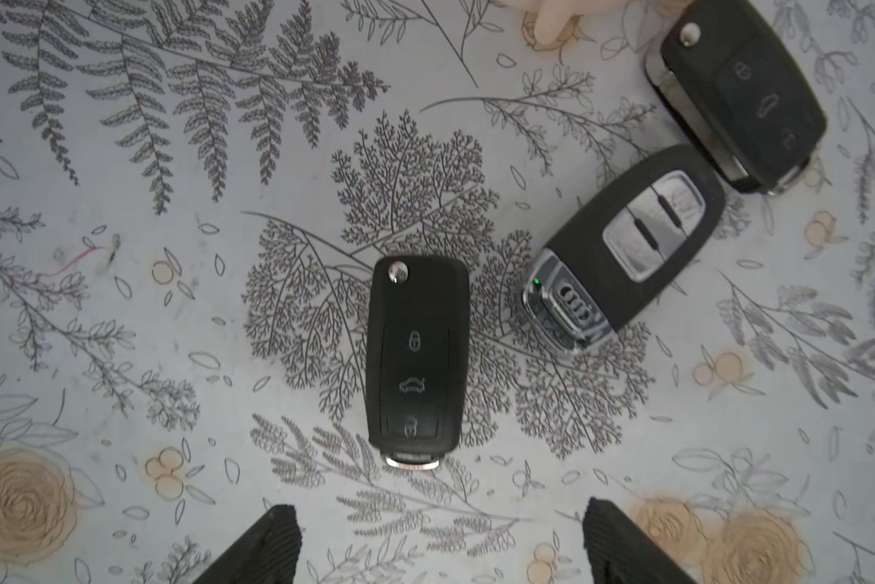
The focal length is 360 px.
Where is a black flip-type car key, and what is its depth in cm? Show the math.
Location: (417, 342)
Endpoints: (366, 360), (467, 364)
Apparent size = √((467 - 366)² + (364 - 360)²) = 101 px
True size ≈ 3.3 cm
Depth = focal length · true size / apparent size = 360 · 3.3 / 101 = 11.8 cm
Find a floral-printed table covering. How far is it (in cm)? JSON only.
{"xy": [183, 159], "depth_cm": 12.5}
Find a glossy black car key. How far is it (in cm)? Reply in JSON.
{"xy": [724, 75], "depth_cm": 11.9}
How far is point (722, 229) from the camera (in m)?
0.139
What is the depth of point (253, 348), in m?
0.129
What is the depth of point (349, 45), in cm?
12.6
